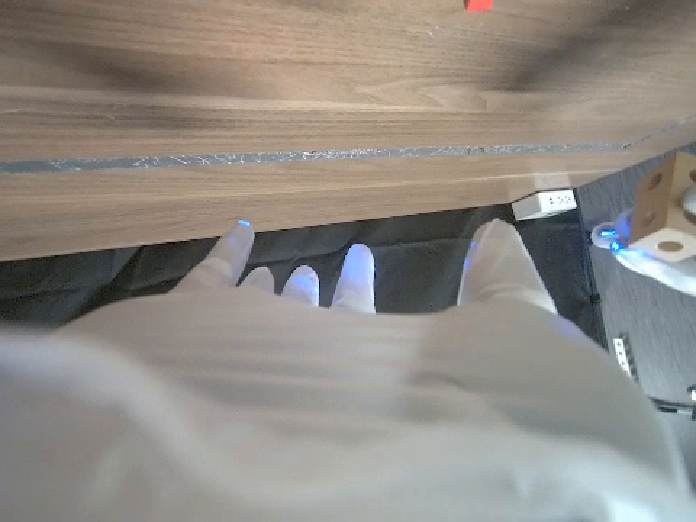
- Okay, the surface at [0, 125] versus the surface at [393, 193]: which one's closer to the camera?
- Closer: the surface at [0, 125]
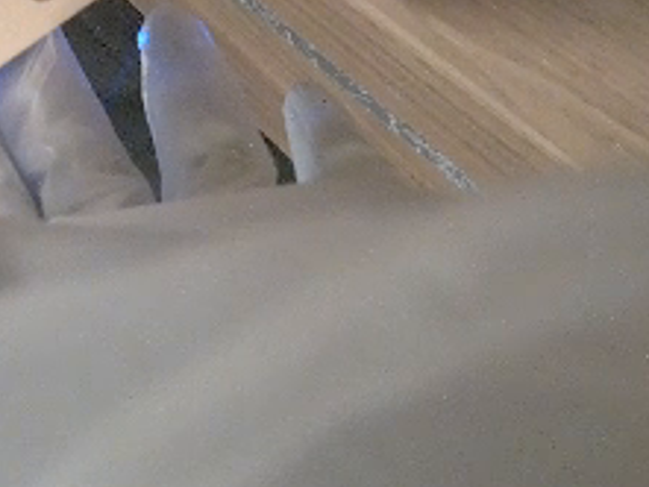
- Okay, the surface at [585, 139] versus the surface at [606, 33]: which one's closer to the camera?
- Closer: the surface at [606, 33]
